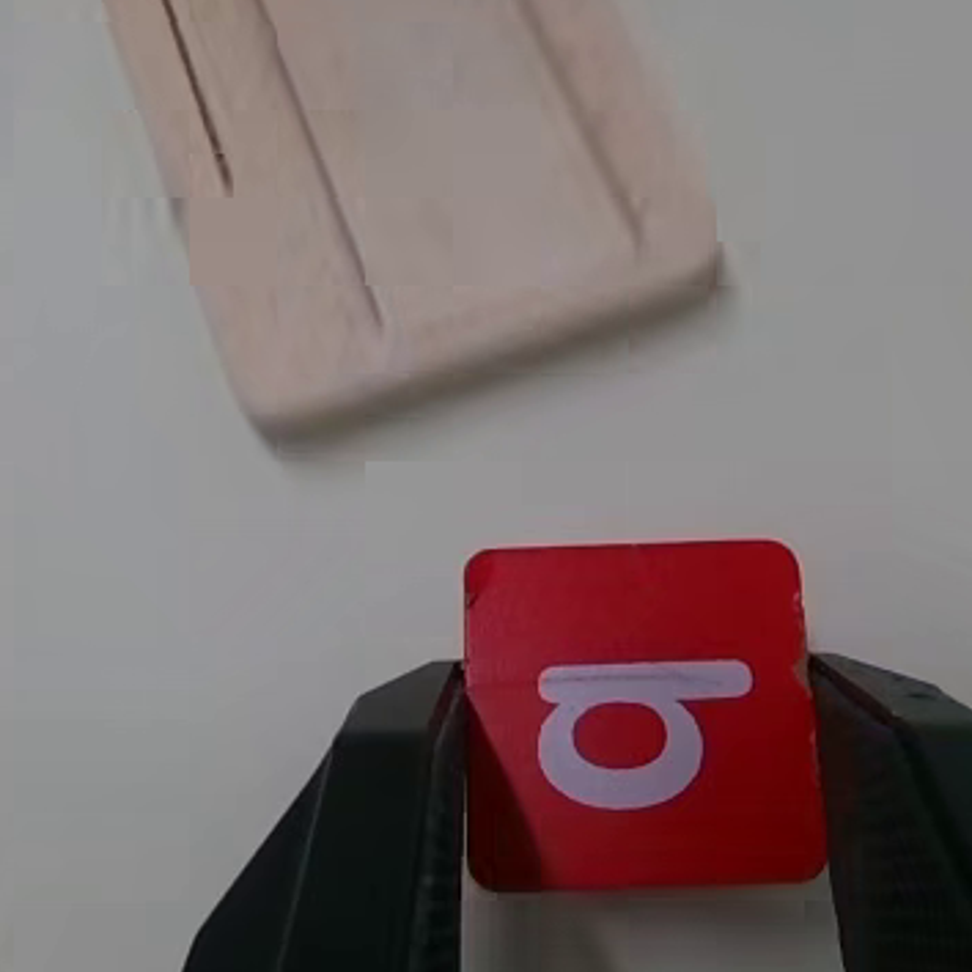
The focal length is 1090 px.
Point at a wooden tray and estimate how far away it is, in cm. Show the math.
Pixel: (405, 157)
Edges: (169, 195), (634, 42)
Apparent size = √((634 − 169)² + (195 − 42)²) = 490 px
Real size ≈ 6.3 cm
Depth = focal length × real size / apparent size = 1090 × 6.3 / 490 = 14.0 cm
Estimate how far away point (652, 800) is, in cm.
9.3
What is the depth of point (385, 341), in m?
0.13
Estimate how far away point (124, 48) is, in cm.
14.3
